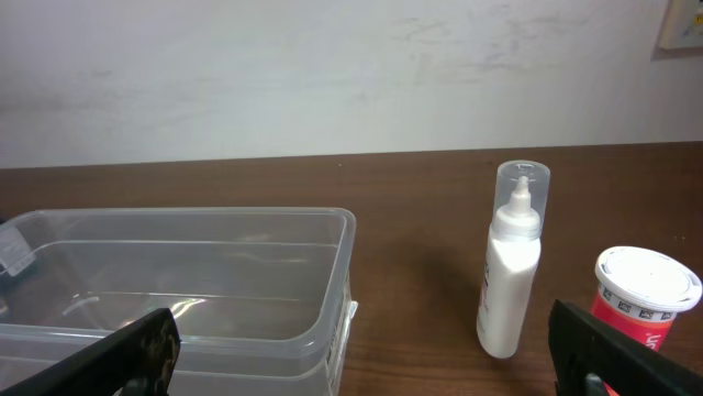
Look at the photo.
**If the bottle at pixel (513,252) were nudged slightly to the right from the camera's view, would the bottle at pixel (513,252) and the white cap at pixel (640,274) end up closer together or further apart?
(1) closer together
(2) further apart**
1

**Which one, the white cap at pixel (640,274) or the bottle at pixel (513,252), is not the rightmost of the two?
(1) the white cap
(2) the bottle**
2

